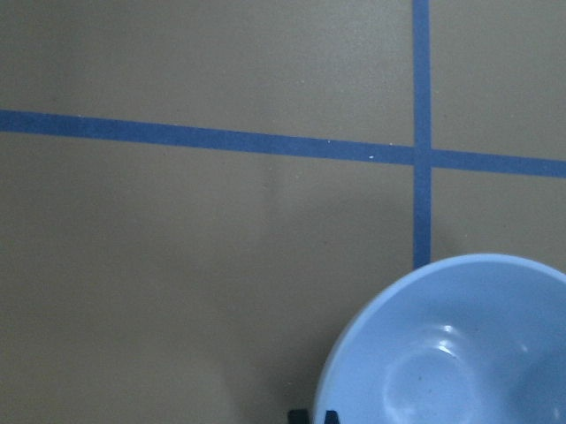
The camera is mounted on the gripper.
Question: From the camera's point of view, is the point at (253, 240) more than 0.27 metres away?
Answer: No

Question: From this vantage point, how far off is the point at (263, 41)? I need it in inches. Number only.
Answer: 8.3

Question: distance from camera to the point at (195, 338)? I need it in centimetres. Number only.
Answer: 19.2

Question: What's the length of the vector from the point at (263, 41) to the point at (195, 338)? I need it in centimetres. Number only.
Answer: 15.1

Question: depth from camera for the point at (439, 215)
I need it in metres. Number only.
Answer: 0.219

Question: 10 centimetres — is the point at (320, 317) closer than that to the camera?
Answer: No

